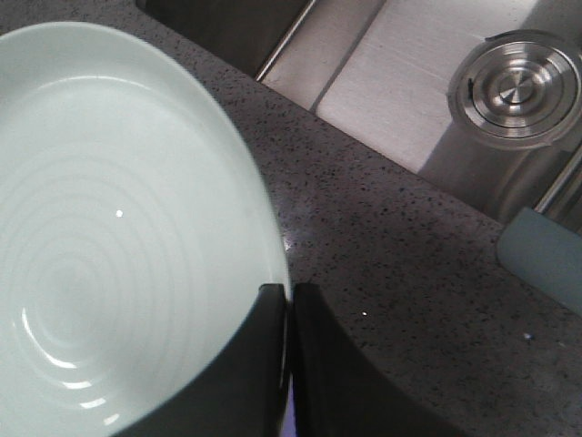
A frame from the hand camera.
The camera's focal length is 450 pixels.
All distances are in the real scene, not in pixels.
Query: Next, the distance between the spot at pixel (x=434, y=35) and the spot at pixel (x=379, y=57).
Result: 6.5 centimetres
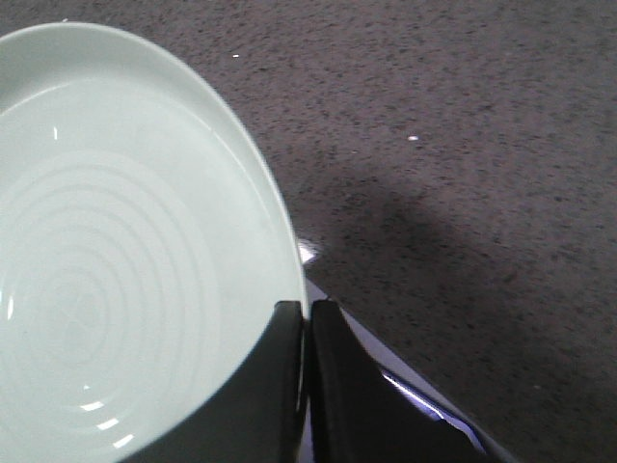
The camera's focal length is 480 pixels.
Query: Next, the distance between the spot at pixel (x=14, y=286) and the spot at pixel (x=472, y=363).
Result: 21.1 centimetres
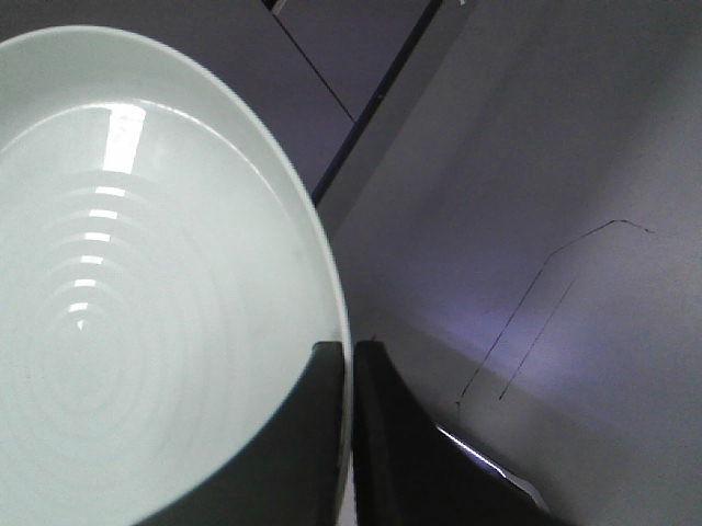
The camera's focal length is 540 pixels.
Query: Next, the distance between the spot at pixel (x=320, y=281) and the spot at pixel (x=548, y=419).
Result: 97.0 centimetres
